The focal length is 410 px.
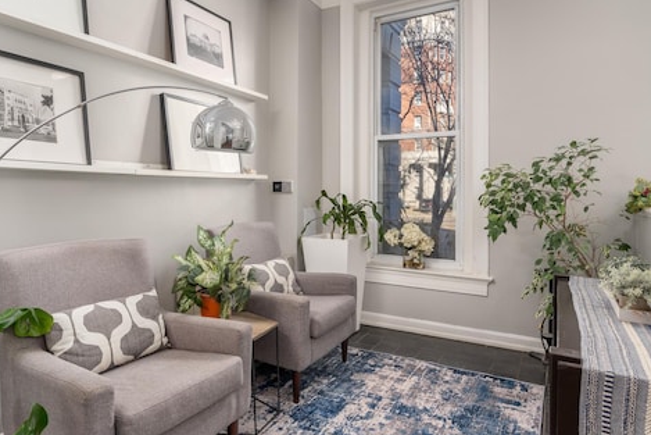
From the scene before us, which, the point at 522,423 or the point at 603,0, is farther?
the point at 603,0

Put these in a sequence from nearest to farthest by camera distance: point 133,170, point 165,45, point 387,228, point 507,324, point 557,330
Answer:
point 557,330 < point 133,170 < point 165,45 < point 507,324 < point 387,228

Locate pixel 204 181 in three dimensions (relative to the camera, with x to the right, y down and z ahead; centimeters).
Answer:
(-87, -26, 295)

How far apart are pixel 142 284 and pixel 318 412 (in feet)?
3.84

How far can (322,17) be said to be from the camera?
387 cm

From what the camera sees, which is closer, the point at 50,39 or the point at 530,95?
the point at 50,39

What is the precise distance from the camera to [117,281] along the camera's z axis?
200 cm

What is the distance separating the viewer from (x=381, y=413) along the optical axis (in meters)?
2.30

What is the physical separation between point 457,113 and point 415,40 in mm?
797

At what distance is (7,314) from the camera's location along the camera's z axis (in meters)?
1.40

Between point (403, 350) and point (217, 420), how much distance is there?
1.78 m

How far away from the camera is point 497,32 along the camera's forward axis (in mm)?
3181

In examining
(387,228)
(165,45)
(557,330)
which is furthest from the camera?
(387,228)

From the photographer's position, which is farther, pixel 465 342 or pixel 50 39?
pixel 465 342

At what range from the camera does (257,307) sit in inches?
96.3

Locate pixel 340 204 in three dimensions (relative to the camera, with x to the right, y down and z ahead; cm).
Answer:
(14, -12, 372)

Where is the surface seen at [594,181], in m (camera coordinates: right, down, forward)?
(1.83, -0.25, 2.81)

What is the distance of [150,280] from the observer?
7.02ft

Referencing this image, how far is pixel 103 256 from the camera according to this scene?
198 centimetres

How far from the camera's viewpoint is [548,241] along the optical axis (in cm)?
276

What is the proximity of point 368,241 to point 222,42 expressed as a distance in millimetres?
1999

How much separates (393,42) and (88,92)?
106 inches

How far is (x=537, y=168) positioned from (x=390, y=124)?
145cm
